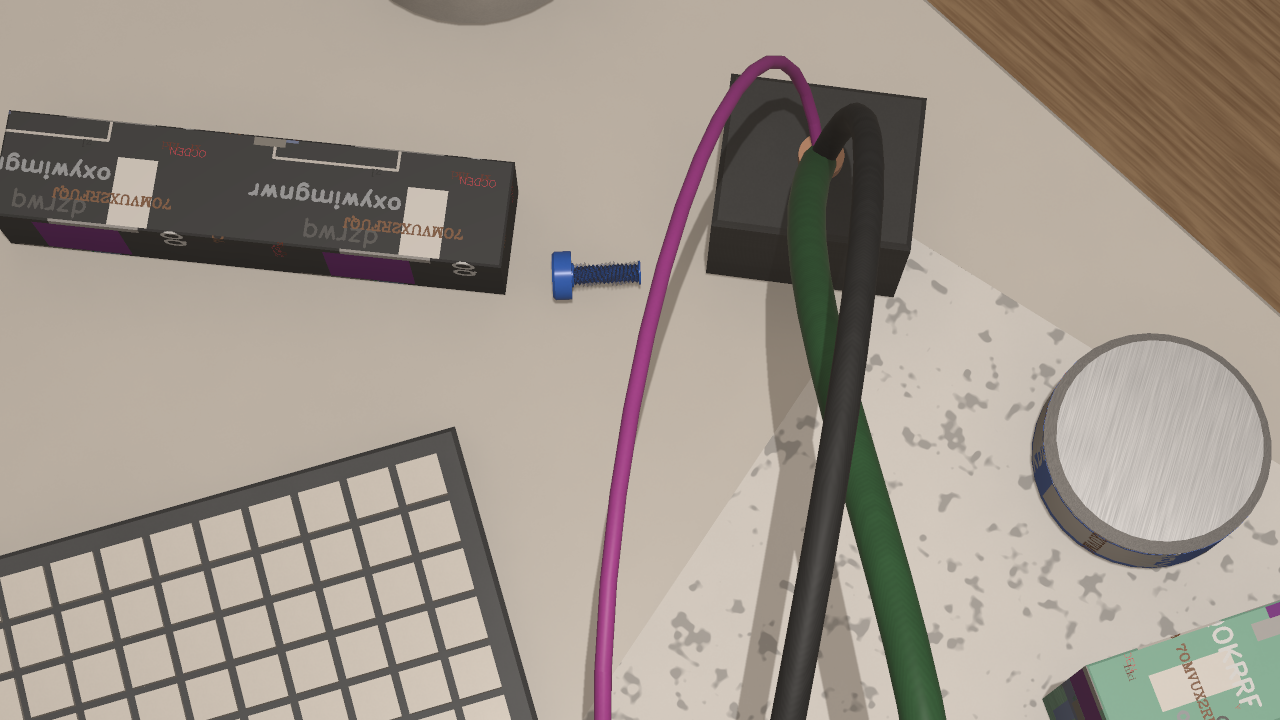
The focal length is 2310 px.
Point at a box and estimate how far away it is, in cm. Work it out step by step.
Position in the image: (257, 202)
Endpoints: (249, 267), (263, 136)
Span in the image = sqrt((263 - 249)**2 + (267 - 136)**2) = 132 px
True span ~ 5.2 cm
Distance from the camera = focal length * true span / span in the image = 2310 * 5.2 / 132 = 91.0 cm
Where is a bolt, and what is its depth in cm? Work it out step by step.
Position in the image: (588, 274)
Endpoints: (552, 275), (640, 275)
Span in the image = 640 - 552 = 88 px
True span ~ 3.5 cm
Distance from the camera = focal length * true span / span in the image = 2310 * 3.5 / 88 = 91.9 cm
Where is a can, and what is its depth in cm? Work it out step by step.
Position in the image: (1151, 450)
Endpoints: (1072, 538), (1229, 363)
Span in the image = sqrt((1229 - 1072)**2 + (538 - 363)**2) = 235 px
True span ~ 8.8 cm
Distance from the camera = focal length * true span / span in the image = 2310 * 8.8 / 235 = 86.5 cm
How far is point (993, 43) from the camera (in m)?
1.596
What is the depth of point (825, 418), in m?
0.651
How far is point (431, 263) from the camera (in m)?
0.879
